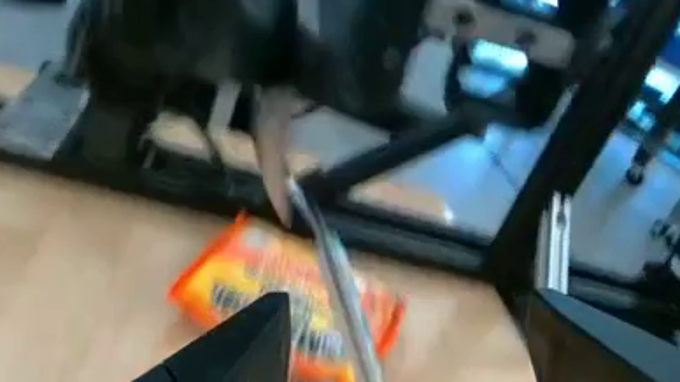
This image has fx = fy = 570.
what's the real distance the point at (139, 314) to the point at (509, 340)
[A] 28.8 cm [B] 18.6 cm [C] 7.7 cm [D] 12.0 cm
A
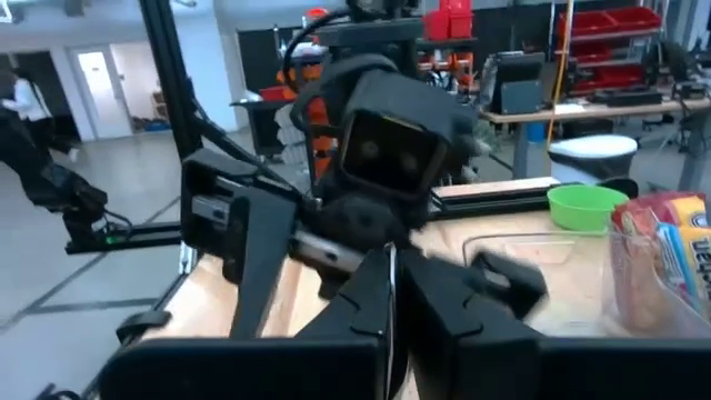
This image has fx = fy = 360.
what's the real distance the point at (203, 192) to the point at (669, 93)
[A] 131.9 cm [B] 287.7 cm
B
